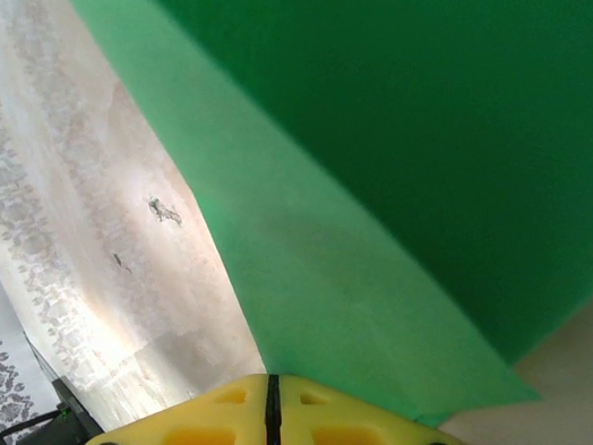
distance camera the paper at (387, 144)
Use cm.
Approximately 5.5 centimetres.
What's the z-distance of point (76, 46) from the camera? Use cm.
Approximately 10.8 centimetres.
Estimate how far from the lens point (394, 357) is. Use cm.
Approximately 6.9 centimetres.
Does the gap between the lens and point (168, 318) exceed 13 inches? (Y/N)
N.
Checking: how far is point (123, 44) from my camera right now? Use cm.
Approximately 8.9 centimetres.
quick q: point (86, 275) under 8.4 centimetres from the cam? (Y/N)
N.
